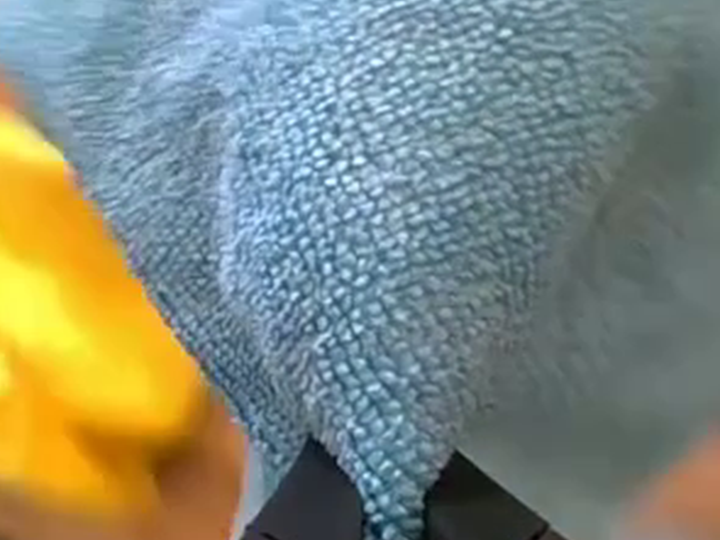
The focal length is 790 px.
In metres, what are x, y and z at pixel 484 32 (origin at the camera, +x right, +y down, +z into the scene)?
(0.016, -0.030, 0.106)

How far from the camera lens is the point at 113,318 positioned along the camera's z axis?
12.49 inches

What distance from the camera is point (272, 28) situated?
111 millimetres

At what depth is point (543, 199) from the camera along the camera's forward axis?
0.10m

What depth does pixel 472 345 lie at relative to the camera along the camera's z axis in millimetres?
94

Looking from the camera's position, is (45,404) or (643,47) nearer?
(643,47)

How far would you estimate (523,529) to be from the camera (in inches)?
2.94

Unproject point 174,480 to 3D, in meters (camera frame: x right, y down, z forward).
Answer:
(-0.084, 0.095, 0.350)

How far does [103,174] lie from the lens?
123 mm

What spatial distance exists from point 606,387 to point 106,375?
22.4 centimetres

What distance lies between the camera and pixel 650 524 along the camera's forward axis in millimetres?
295

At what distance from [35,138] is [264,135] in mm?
237

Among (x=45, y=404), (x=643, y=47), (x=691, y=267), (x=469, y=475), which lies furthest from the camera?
(x=45, y=404)

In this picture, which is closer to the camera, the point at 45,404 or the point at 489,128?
the point at 489,128

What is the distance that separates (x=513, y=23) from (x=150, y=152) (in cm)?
5.5

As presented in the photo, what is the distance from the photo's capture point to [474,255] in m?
0.10

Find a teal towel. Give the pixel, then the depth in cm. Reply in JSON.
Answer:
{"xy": [445, 182], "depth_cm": 9.8}

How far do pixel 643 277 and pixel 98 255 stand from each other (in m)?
0.23
